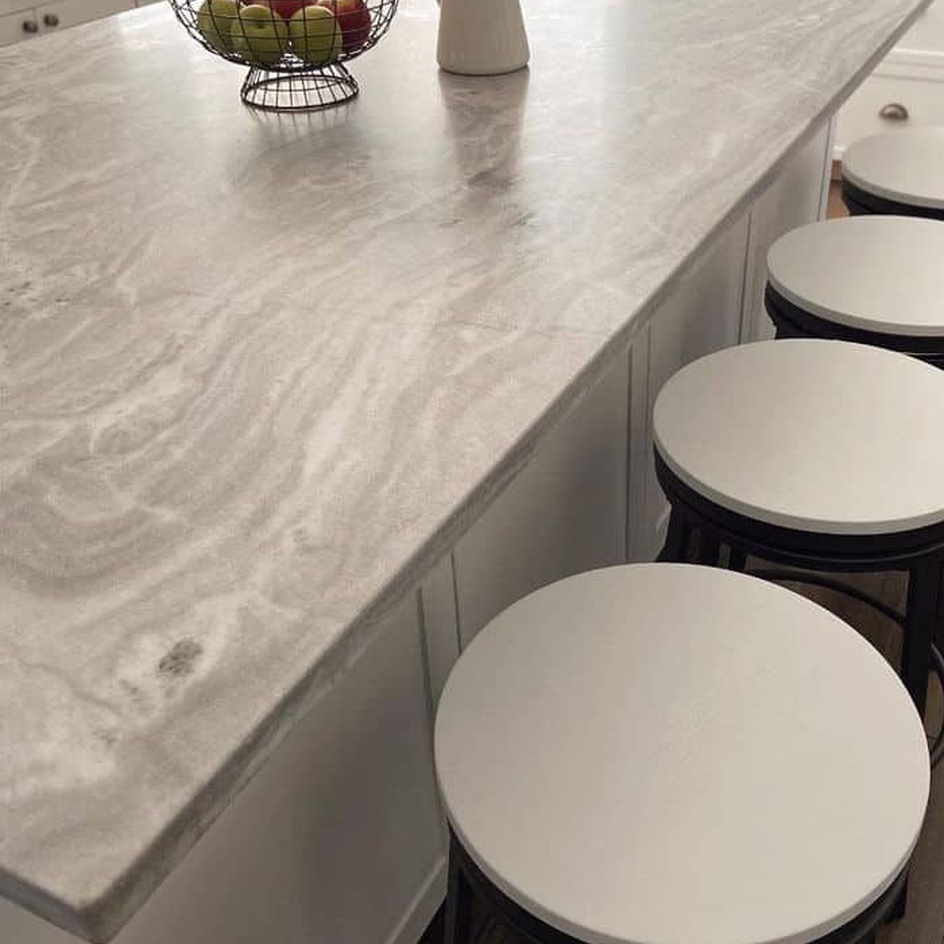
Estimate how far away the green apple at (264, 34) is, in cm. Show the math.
Endpoints: (260, 3), (260, 64)
Actual size ~ 7.7 cm
Size in the image = 64 - 3 = 61 px
Focal length ~ 1160 px
Depth = focal length * actual size / size in the image = 1160 * 7.7 / 61 = 146.4 cm
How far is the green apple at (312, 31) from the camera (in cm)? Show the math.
Endpoints: (316, 4), (316, 66)
Actual size ~ 7.9 cm
Size in the image = 66 - 4 = 62 px
Depth = focal length * actual size / size in the image = 1160 * 7.9 / 62 = 147.8 cm
